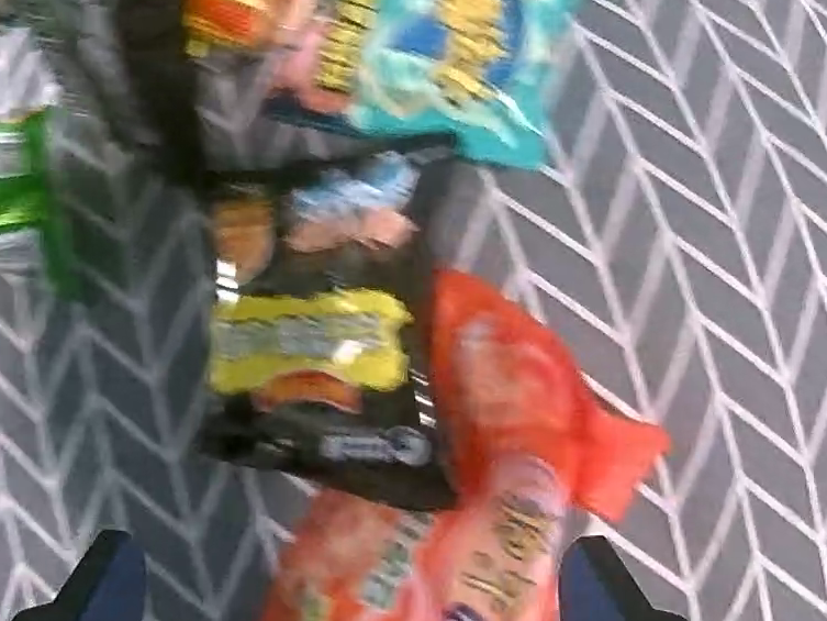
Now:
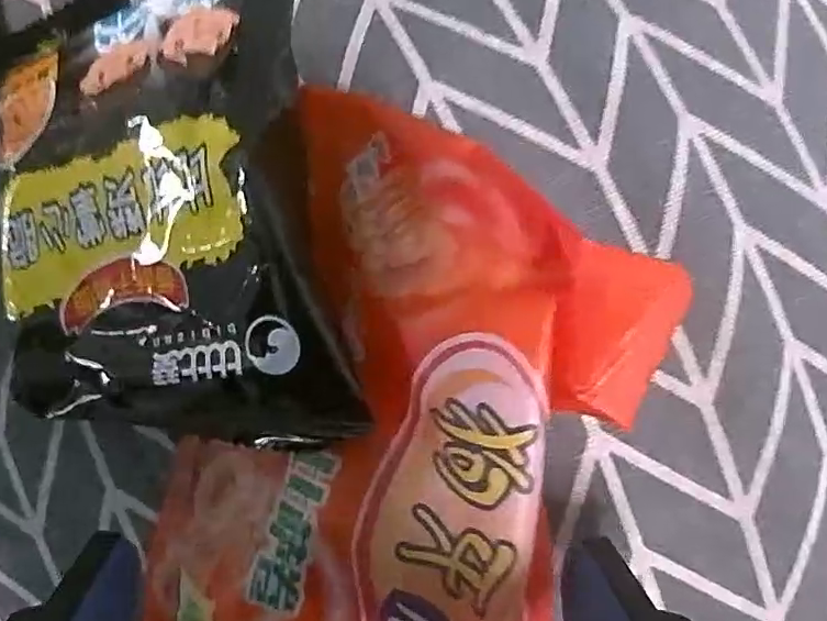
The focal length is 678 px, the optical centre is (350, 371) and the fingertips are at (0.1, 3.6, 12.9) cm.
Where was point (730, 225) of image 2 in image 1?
[711, 393]
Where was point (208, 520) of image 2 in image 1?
[336, 545]
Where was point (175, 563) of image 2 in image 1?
[304, 571]
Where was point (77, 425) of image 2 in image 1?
[242, 469]
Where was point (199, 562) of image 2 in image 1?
[325, 572]
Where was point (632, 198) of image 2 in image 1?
[646, 369]
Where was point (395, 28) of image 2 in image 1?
[505, 222]
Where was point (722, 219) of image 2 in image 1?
[706, 388]
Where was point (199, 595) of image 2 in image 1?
[321, 594]
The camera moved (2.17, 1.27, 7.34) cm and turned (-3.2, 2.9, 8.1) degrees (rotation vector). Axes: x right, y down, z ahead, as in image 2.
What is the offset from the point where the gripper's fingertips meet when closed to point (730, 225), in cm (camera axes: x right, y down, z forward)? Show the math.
Match in image 1: (711, 393)
Lens distortion: too large to triangulate
Depth by eye ≈ 13.5 cm
Right of the camera ≈ 8.7 cm
Down from the camera ≈ -3.3 cm
From the fingertips = (right, down, depth) − fingertips = (8.7, -3.3, 13.5) − (0.1, 3.6, 12.9) = (8.6, -6.9, 0.6) cm
Between the fingers? no
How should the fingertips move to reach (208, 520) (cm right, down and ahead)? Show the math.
Match in image 1: (336, 545)
Lens distortion: small
With the camera's turn undone = (336, 545) rotated by (3.2, -2.9, -8.1) degrees = (324, 508)
Disparity in x = 324 − 208 = 116 px
Pixels from centre = 324 − 350 = -26 px
Depth = (focal length × move right − pixels from centre × move ahead) ÷ disparity = (678 × 2.17 − (-26) × 7.34) ÷ 116 = (1471.26 − (-190.84)) ÷ 116 = 1662.1 ÷ 116 = 14.3 cm
Right of the camera = (x − centre x) × depth ÷ focal length = (208 − 350) × 14.3 ÷ 678 = -3.0 cm
Down from the camera = (y − centre y) × depth ÷ focal length = (520 − 371) × 14.3 ÷ 678 = 3.1 cm
From the fingertips = (right, down, depth) − fingertips = (-3.0, 3.1, 14.3) − (0.1, 3.6, 12.9) = (-3.1, -0.5, 1.4) cm
Between the fingers? maybe
